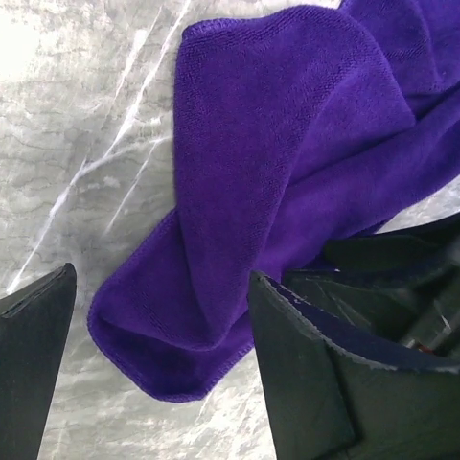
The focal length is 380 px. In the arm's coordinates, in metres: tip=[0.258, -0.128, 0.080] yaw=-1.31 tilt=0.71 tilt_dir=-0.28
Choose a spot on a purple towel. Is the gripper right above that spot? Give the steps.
Purple towel: at (287, 120)
Going straight down, the gripper lands at: (116, 230)
Error right in the image: about 0.087 m
Error up in the image: about 0.061 m
Image right, in the arm's axes = (cos(yaw), sin(yaw)) = (cos(-1.31), sin(-1.31)) = (0.258, -0.966)
Image up, in the arm's axes = (-sin(yaw), cos(yaw)) = (0.966, 0.258)
Move = error right * image right + error up * image up = 0.087 * (0.258, -0.966) + 0.061 * (0.966, 0.258) = (0.081, -0.068) m
Target = tip + move = (0.258, -0.128) + (0.081, -0.068) = (0.339, -0.196) m
Length of the move = sqrt(0.081^2 + (-0.068)^2) = 0.106 m
Lined up (within 0.02 m)? 0.106 >= 0.02, so no
